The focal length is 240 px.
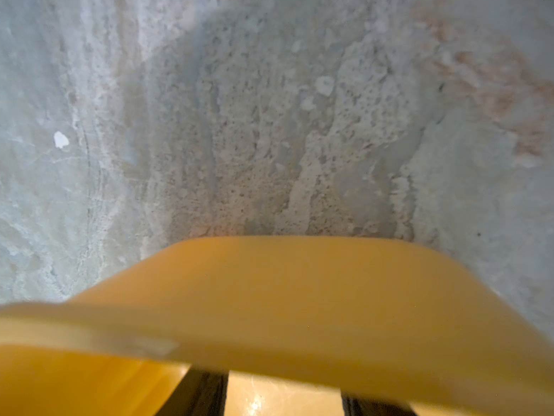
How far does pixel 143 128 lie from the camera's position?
0.102 meters

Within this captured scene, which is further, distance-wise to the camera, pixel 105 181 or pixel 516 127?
pixel 105 181

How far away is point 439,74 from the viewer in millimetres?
71

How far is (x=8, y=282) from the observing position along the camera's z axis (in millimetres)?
155

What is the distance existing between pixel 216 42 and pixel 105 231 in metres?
0.100

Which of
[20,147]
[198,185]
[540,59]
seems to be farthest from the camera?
[20,147]

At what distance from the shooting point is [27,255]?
144 millimetres

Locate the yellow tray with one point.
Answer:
(263, 290)

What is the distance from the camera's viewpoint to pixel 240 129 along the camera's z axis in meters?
0.091

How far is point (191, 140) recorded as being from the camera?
97mm

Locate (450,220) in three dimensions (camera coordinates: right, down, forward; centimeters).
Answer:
(6.0, 0.4, 8.1)

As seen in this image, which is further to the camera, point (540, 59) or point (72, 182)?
point (72, 182)

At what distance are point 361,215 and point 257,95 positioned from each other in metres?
0.056

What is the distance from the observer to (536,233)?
0.075 m

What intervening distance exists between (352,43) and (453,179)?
0.053 metres

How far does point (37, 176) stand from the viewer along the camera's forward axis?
0.409 feet

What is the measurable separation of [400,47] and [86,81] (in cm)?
12.2

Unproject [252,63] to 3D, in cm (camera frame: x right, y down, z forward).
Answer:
(-0.8, -4.8, 8.4)
